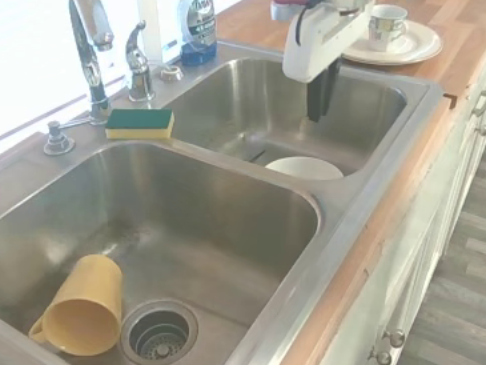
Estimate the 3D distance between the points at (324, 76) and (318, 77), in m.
0.007
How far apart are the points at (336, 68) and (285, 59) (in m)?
0.12
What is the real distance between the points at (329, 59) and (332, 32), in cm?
3.4
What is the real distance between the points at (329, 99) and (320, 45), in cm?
14.3
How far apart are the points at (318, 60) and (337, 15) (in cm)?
6.0
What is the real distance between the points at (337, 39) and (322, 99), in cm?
8.9
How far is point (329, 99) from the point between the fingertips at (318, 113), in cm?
2.6
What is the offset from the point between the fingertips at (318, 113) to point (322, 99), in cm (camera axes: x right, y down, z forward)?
-0.1, -1.7, -4.2
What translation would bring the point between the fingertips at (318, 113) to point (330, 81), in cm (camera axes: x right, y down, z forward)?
1.3, -4.4, -2.1
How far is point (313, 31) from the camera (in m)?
0.60
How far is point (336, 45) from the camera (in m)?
0.67
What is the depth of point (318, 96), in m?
0.71
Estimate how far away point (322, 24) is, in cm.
61.0
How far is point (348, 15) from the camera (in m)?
0.65
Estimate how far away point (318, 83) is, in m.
0.70
